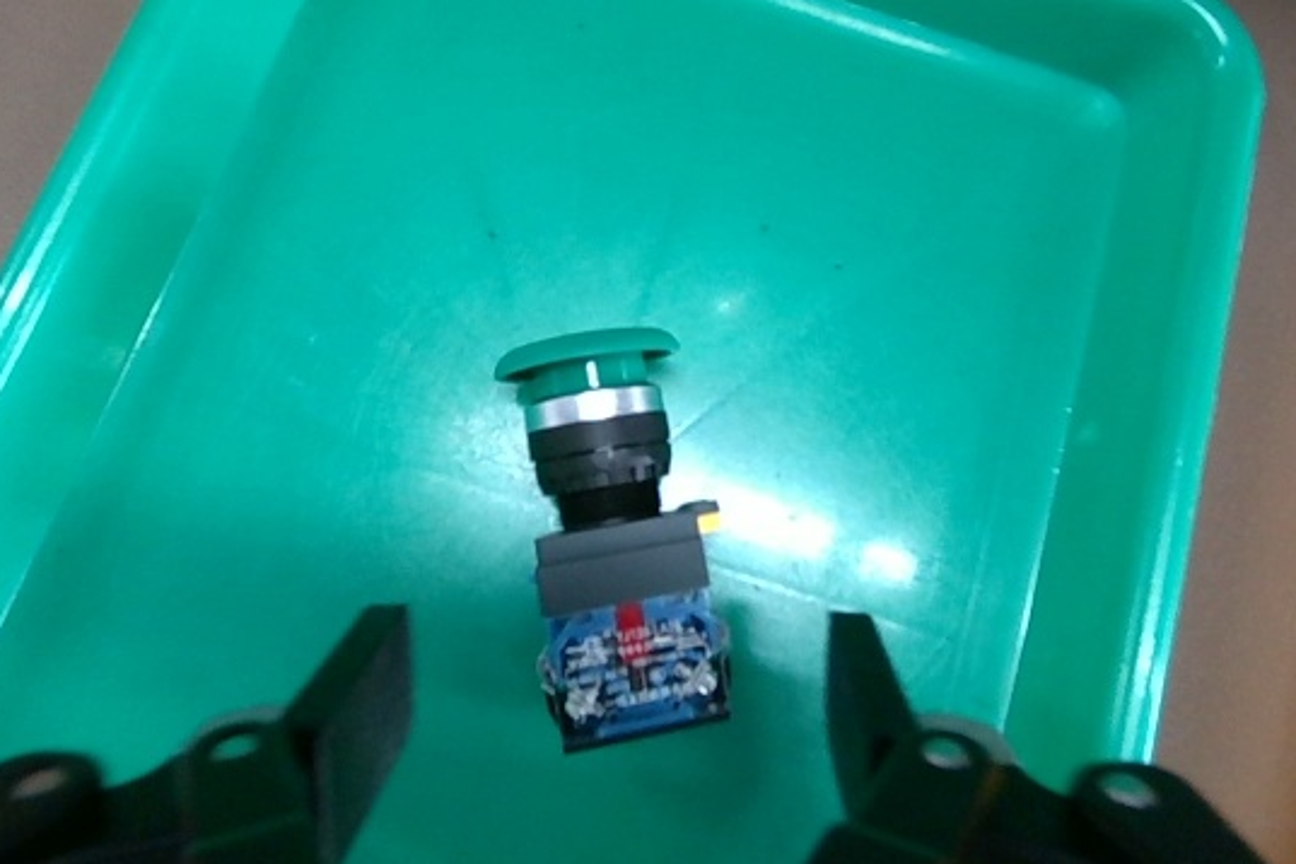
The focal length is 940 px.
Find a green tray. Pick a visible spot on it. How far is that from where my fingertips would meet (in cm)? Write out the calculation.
Where the fingertips would meet: pixel (625, 653), depth ≈ 16.4 cm
Green tray: pixel (199, 237), depth ≈ 21.8 cm
Ahead = object depth − fingertip depth = 21.8 − 16.4 = 5.4 cm
Right of the fingertips ≈ -10.4 cm
Down from the fingertips ≈ -7.7 cm
Straight-line distance = √(ahead² + right² + down²) = √(5.4² + (-10.4)² + (-7.7)²) = 14.0 cm
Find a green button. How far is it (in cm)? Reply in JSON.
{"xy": [609, 527], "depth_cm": 18.2}
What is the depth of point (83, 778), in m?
0.10
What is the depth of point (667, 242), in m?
0.23
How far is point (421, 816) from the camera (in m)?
0.19
